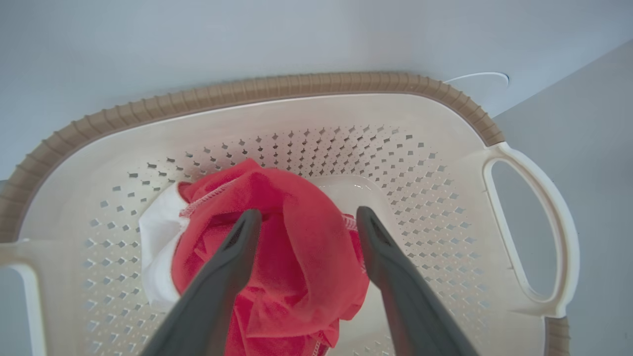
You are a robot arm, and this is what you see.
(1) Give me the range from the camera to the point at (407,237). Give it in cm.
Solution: 21.4
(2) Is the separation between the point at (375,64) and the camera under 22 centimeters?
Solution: Yes.
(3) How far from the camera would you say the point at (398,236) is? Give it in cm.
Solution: 22.4
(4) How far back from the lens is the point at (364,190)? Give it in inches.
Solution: 10.0
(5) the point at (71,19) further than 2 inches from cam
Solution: Yes.
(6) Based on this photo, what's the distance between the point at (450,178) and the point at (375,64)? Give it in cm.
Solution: 9.9
